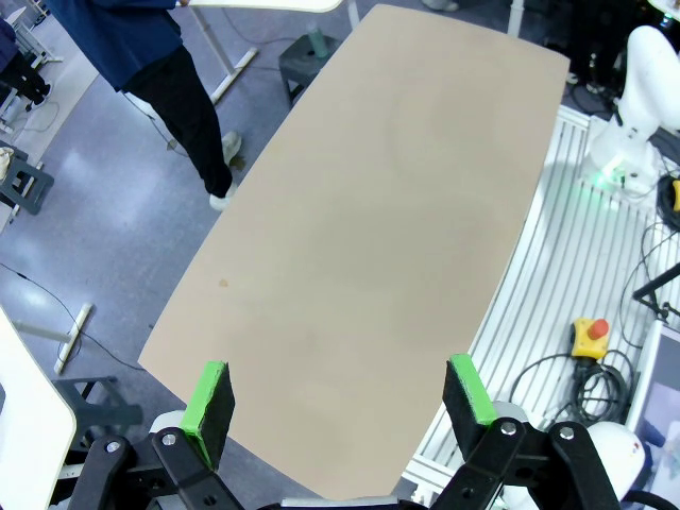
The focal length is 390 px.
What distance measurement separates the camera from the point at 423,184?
77.7 cm

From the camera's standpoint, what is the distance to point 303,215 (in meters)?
0.806

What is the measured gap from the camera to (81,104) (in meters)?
2.660

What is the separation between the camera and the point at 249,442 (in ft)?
2.221

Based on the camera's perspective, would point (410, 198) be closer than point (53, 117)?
Yes

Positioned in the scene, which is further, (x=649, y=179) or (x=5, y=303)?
(x=5, y=303)

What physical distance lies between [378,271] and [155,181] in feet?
6.144

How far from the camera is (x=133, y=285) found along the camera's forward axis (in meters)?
1.905

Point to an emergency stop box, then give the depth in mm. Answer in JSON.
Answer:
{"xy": [591, 337], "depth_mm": 670}

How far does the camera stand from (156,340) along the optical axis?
78.3 cm

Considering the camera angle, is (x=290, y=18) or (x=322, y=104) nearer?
(x=322, y=104)

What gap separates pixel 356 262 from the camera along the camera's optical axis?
0.750 meters

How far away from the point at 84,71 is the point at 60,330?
2.593 meters

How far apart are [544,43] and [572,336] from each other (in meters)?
2.088

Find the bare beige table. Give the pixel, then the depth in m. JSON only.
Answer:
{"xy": [372, 244], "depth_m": 0.756}

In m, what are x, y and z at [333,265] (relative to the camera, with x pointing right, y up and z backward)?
(-0.010, -0.005, -0.759)

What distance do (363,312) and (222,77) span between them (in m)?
2.220

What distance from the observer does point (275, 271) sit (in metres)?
0.778

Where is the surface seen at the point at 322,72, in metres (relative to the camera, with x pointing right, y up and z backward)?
(-0.042, 0.501, -0.938)
